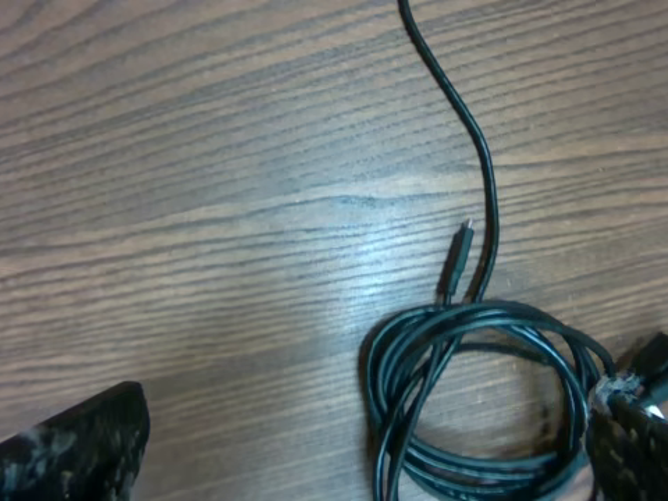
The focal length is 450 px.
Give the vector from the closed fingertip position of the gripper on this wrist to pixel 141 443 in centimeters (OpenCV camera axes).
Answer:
(-4.8, 0.6, 0.3)

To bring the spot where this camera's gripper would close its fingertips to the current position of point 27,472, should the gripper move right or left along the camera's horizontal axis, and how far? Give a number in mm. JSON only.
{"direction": "left", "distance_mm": 51}

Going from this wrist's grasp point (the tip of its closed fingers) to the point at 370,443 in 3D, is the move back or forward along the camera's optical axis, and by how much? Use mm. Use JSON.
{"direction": "forward", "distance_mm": 120}

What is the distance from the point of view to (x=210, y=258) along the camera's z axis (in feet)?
0.725

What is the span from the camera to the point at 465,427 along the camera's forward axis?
0.716ft

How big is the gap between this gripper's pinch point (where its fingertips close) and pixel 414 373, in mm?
124

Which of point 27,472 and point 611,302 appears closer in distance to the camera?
point 27,472

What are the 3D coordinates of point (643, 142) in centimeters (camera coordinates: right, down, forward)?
(17.9, -6.3, 24.5)

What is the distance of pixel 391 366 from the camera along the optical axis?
20.4cm

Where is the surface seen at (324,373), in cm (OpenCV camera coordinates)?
(-0.4, 5.9, 21.8)

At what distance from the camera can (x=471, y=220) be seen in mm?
226

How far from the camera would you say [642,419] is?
2.91 inches

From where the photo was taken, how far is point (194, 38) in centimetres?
23.5

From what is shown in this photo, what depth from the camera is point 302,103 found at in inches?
9.23

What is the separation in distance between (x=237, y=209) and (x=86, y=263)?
7.2cm

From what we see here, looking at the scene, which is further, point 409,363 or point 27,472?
point 409,363

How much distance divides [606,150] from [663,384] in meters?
0.128

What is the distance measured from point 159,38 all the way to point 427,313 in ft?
0.625

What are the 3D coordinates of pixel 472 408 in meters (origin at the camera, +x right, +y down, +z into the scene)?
(0.069, 0.079, 0.220)

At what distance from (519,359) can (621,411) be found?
153mm

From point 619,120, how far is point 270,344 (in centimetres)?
23.1

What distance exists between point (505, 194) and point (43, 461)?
22.2 centimetres

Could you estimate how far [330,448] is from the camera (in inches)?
8.39

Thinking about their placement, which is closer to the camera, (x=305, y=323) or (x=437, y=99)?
(x=305, y=323)

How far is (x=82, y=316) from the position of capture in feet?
0.702

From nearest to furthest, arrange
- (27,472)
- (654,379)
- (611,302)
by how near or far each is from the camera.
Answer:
(27,472) → (654,379) → (611,302)

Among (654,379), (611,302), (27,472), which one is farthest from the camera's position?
(611,302)
